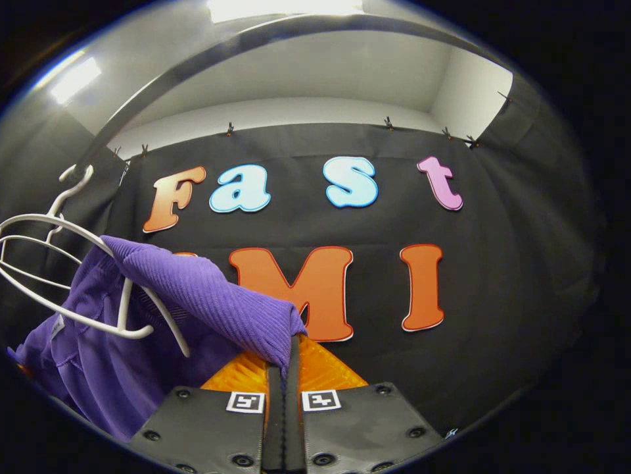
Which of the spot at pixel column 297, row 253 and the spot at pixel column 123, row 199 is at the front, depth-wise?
the spot at pixel column 297, row 253
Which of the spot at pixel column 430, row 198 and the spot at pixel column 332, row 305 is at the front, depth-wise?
the spot at pixel column 332, row 305
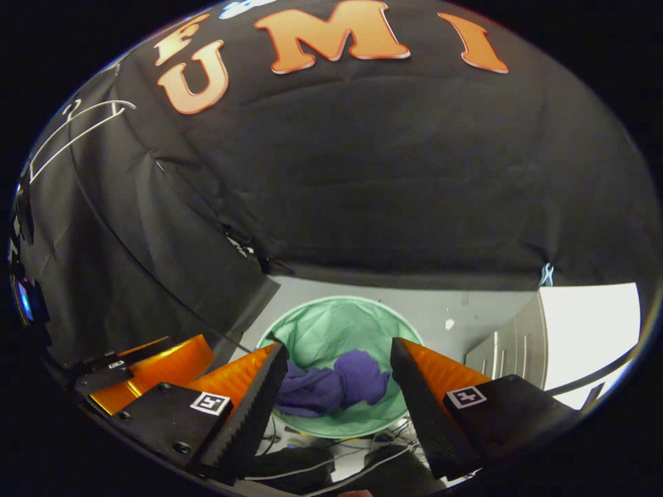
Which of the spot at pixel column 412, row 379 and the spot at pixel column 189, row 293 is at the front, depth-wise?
the spot at pixel column 412, row 379
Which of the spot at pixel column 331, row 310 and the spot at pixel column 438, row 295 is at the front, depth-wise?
the spot at pixel column 331, row 310
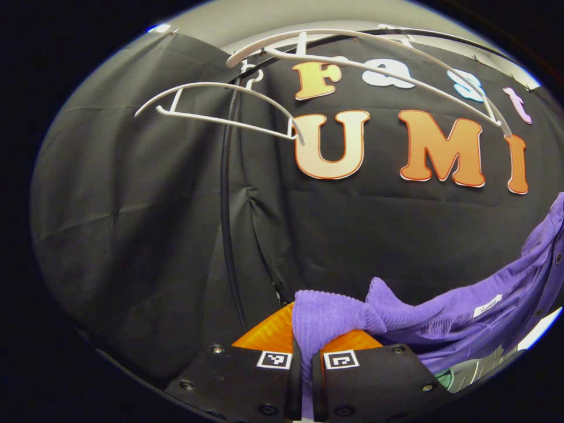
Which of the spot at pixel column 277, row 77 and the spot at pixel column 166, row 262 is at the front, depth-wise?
the spot at pixel column 166, row 262
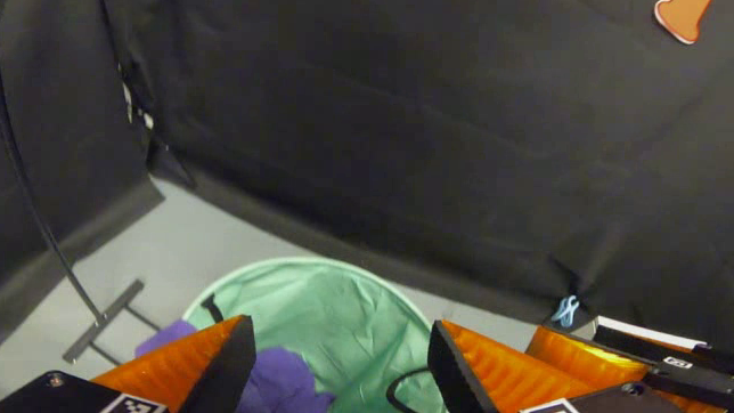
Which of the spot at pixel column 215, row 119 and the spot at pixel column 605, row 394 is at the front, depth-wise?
the spot at pixel column 605, row 394
